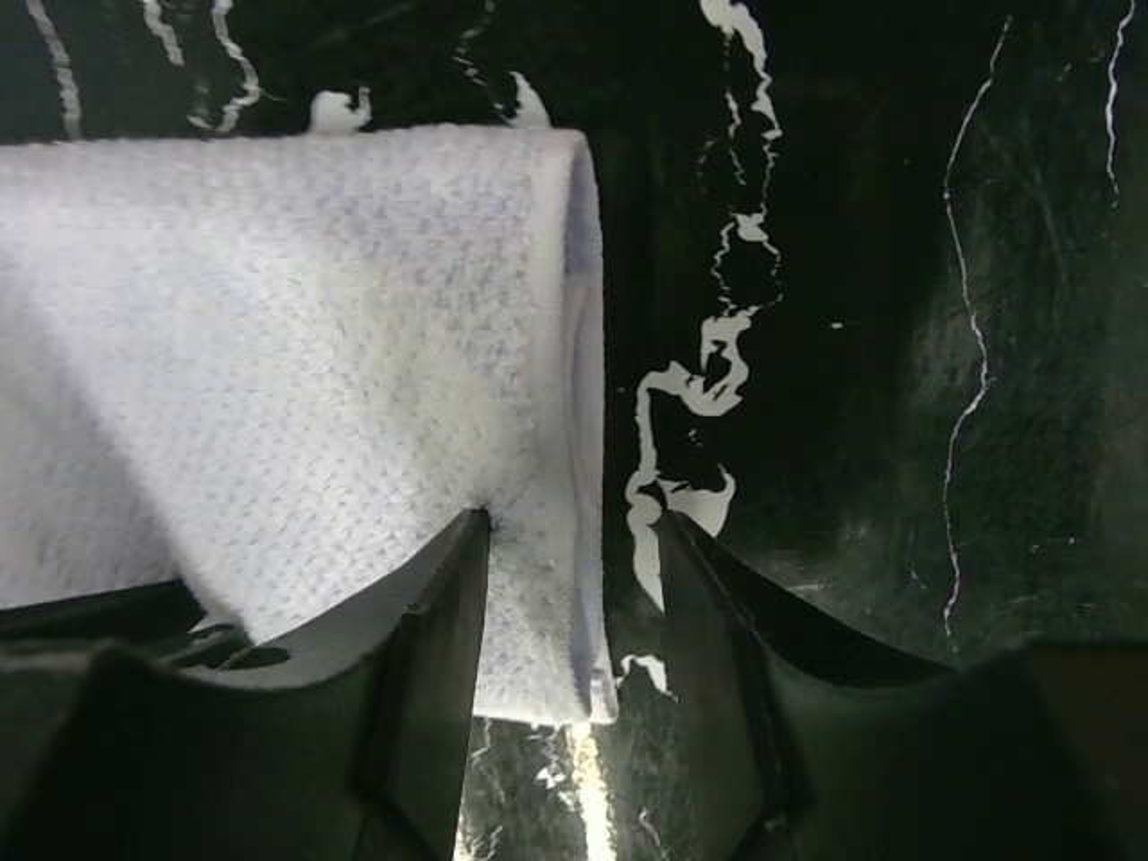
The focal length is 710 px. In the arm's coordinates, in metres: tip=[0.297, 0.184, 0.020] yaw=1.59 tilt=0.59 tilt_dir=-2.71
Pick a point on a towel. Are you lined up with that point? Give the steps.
Towel: at (293, 350)
Where the gripper would land: (572, 529)
Gap right in the image ≈ -0.058 m
Gap up in the image ≈ 0.038 m
Image right, in the arm's axes = (cos(yaw), sin(yaw)) = (cos(1.59), sin(1.59)) = (-0.019, 1.000)
Image up, in the arm's axes = (-sin(yaw), cos(yaw)) = (-1.000, -0.019)
Move = gap right · image right + gap up · image up = -0.058 · (-0.019, 1.000) + 0.038 · (-1.000, -0.019) = (-0.037, -0.059) m
Goal = tip + move = (0.297, 0.184) + (-0.037, -0.059) = (0.260, 0.125) m
Distance to move = √((-0.037)² + (-0.059)²) = 0.070 m
Lined up (within 0.02 m)? 0.070 ≥ 0.02, so no
